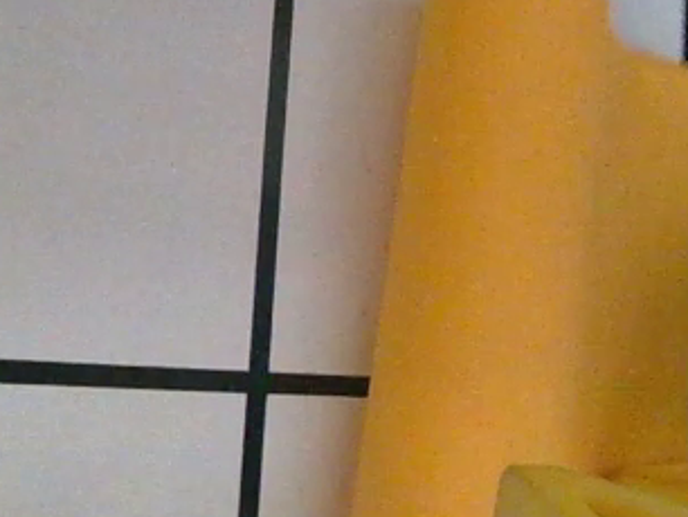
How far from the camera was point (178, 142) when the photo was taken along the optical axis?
0.518ft

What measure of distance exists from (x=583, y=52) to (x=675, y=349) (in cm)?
7.2

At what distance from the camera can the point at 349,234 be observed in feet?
0.57

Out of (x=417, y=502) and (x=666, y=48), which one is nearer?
(x=417, y=502)

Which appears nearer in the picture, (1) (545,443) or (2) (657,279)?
(1) (545,443)

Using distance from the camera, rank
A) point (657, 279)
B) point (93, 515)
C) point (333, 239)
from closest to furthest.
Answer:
point (93, 515), point (333, 239), point (657, 279)

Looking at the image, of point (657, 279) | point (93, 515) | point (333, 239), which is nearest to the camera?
point (93, 515)

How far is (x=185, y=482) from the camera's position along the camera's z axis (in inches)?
6.25

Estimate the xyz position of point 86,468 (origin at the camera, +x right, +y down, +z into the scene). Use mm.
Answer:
(-44, 36, 151)

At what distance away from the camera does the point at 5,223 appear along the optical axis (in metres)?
0.14

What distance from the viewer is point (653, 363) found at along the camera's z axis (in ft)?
0.67

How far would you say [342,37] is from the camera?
173 millimetres

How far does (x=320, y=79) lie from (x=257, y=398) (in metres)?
0.06

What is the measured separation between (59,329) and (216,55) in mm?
57

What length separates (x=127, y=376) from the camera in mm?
154

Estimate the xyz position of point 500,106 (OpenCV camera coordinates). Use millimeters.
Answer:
(29, -29, 171)

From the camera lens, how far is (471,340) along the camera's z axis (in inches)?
6.67

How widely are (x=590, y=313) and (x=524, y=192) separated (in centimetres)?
3.6

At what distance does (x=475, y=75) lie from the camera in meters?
0.17

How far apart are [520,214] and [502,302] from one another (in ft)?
0.06

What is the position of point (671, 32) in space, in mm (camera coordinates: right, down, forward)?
(73, -52, 210)

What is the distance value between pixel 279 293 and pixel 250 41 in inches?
1.87
